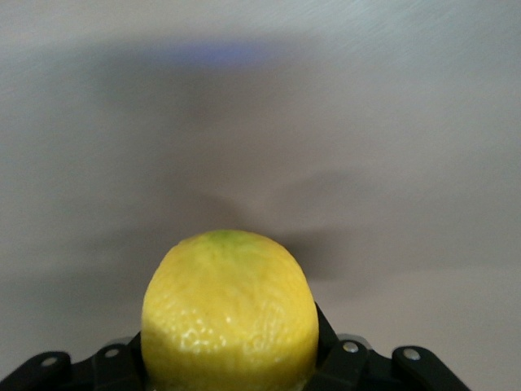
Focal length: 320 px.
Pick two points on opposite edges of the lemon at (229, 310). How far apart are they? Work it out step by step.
Physical size ≈ 6.3 cm
Endpoints: (142, 310), (316, 310)
Size in the image = 316 - 142 = 174 px
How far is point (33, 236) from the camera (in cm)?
17.0
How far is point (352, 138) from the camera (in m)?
0.15
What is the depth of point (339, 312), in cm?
19.2
